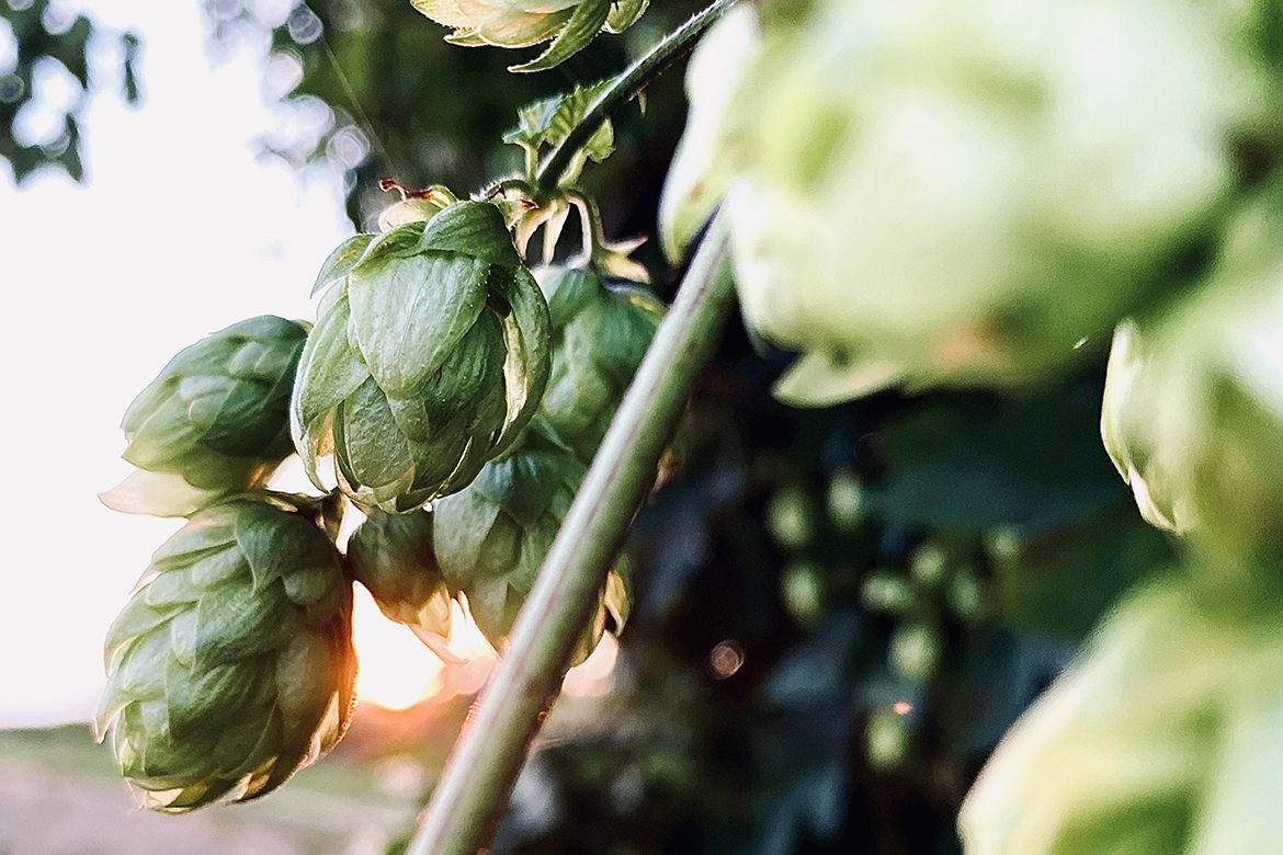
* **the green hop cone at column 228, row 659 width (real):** 28 millimeters
